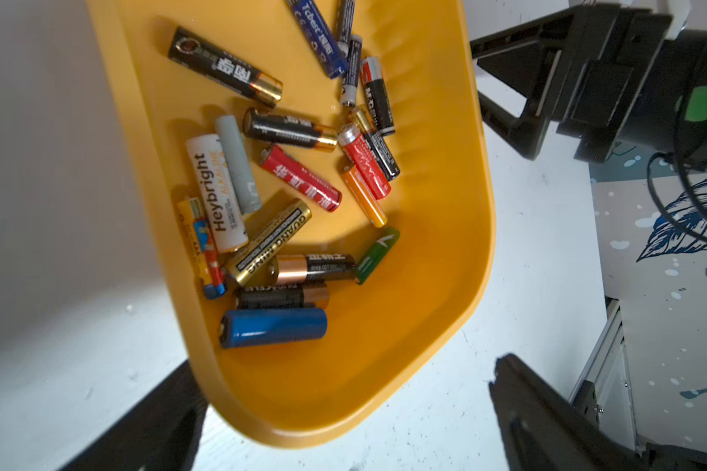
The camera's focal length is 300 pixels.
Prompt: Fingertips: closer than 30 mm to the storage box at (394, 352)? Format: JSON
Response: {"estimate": false}

